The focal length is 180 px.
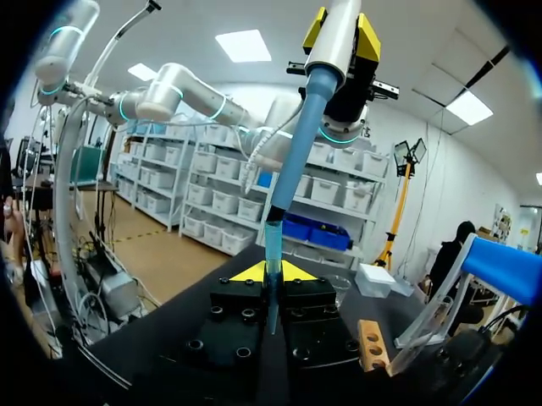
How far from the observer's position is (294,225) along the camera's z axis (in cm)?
181.9

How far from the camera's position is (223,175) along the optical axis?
2.12 m

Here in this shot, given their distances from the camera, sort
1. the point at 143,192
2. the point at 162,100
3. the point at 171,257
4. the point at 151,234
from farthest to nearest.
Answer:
the point at 143,192
the point at 151,234
the point at 171,257
the point at 162,100

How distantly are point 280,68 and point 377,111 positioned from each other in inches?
60.02

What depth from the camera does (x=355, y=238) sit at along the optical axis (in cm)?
218.5

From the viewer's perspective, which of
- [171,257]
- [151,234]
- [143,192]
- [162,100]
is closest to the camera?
[162,100]

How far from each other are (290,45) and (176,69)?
187.7 cm

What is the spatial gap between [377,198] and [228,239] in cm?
187.5

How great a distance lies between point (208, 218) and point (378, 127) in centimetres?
273.7

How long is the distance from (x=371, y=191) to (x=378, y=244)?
95.5 cm

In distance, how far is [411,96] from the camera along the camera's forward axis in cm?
154.4

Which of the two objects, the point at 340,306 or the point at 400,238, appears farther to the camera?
the point at 400,238

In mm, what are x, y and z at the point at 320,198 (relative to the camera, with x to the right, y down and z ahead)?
(480, 1, 1827)

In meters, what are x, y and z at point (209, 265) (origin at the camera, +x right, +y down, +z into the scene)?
(-0.715, 0.738, 1.783)

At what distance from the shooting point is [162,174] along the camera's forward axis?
2.44 meters

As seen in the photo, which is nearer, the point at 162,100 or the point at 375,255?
the point at 162,100

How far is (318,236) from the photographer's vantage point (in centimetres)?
174.5

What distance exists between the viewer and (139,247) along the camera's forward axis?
5.133 ft

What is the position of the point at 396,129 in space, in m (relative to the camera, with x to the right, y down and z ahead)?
(1.778, -0.995, 2.017)

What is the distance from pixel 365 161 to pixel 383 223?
0.98 metres

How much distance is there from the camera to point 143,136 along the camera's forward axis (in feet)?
8.56

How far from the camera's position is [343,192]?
2.07 meters
